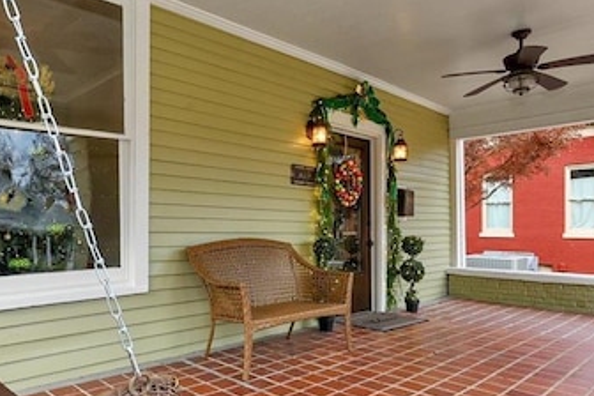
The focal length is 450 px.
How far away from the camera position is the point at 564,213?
9.49 m

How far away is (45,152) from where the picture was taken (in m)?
2.85

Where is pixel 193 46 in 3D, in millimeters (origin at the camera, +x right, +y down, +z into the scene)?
(-888, -1254, 3730)

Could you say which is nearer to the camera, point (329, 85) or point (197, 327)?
point (197, 327)

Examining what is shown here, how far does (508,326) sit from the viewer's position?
206 inches

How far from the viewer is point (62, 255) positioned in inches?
114

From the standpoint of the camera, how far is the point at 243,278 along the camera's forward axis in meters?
3.76

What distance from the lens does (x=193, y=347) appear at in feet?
11.7

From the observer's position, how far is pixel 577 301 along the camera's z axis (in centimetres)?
616

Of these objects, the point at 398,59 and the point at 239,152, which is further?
the point at 398,59

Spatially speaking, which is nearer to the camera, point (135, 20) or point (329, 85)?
point (135, 20)

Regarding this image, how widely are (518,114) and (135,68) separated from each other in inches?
211

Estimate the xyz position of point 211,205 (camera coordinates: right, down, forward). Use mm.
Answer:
(-755, 72, 3787)

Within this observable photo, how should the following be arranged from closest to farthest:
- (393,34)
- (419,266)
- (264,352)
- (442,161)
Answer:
1. (264,352)
2. (393,34)
3. (419,266)
4. (442,161)

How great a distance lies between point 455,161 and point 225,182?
454 centimetres

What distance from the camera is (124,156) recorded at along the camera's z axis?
3.24 m

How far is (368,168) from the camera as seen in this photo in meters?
5.77

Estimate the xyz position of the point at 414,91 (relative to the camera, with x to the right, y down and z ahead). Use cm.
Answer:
(147, -140, 640)

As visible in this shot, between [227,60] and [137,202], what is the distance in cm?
157

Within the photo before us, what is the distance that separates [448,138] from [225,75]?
4.38 meters

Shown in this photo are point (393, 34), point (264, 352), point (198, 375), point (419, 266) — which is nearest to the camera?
point (198, 375)

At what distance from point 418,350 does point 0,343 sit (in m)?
3.23

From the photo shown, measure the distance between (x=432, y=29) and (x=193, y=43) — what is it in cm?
217
